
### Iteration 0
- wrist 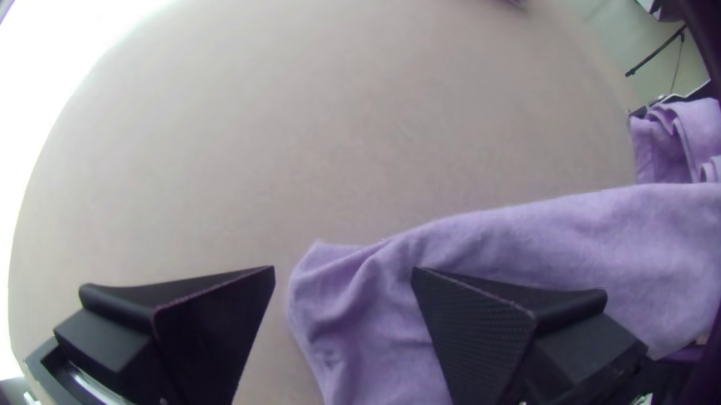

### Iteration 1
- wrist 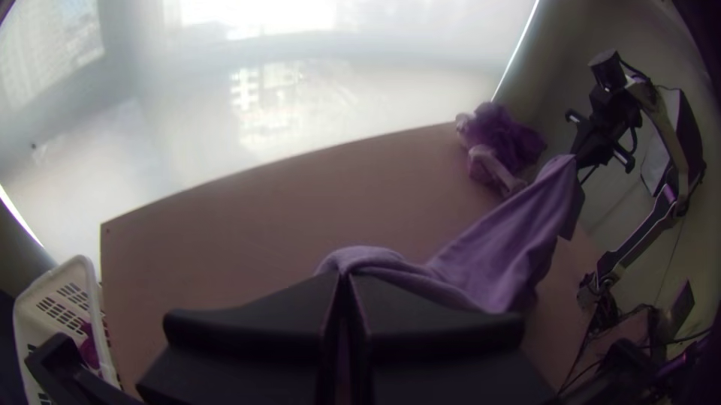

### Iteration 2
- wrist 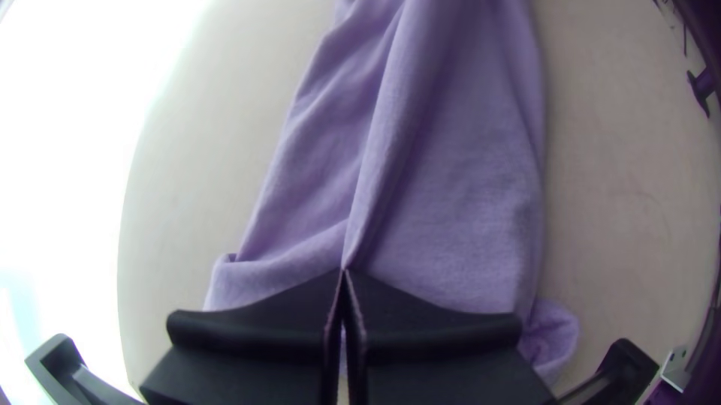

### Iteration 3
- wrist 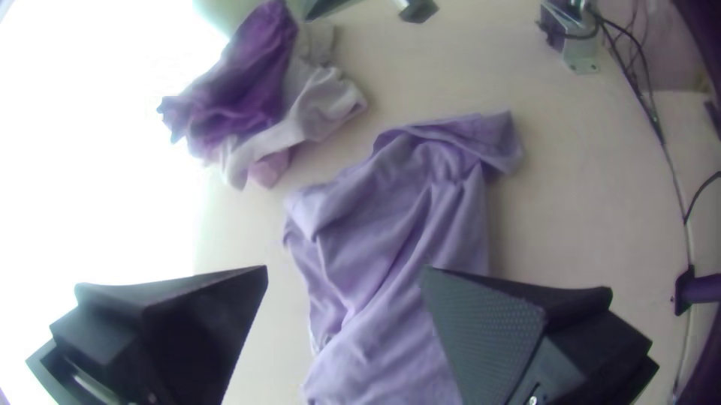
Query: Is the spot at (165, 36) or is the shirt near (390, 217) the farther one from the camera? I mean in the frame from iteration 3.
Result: The spot at (165, 36) is further.
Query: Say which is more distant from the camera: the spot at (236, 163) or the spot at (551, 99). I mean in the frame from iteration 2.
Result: The spot at (236, 163) is further away.
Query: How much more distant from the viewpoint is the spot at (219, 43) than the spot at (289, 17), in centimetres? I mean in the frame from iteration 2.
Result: Something like 3.4 centimetres.
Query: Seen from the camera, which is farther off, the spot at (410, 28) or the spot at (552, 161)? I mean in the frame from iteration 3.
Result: My answer is the spot at (410, 28).
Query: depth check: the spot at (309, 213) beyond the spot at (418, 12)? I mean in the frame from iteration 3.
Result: Yes
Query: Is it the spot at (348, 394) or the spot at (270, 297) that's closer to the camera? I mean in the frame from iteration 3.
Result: The spot at (348, 394) is closest.
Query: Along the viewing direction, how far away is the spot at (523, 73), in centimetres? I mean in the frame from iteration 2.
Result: The spot at (523, 73) sits about 11.7 centimetres away.
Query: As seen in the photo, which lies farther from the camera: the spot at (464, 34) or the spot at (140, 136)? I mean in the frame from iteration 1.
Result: The spot at (464, 34), by depth.
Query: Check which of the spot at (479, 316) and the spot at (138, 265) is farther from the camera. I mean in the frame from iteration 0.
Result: The spot at (138, 265) is further.
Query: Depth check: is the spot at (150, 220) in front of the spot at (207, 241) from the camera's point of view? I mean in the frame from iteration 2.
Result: No
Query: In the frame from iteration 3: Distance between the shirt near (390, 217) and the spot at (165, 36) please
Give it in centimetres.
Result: Looks like 84.9 centimetres.
